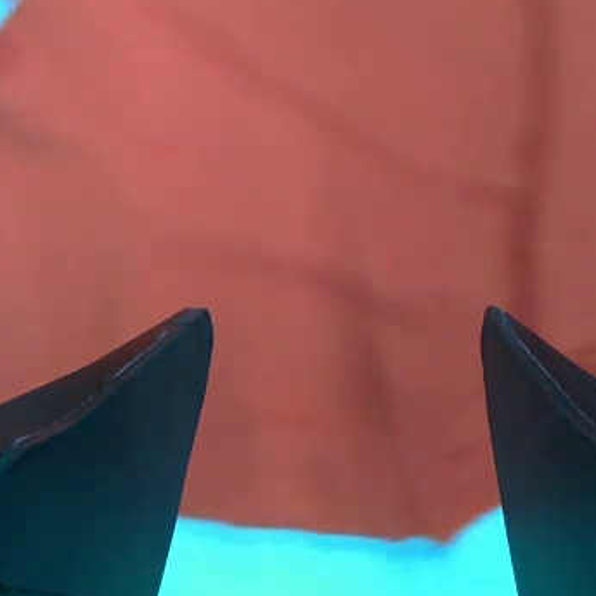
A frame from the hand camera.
how far forward along the approach axis is the fabric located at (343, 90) relative to the finger tips
(1) 154 mm
(2) 92 mm
(3) 259 mm
1
From the jaws, how far left or right is the fabric?
Left 7 mm.
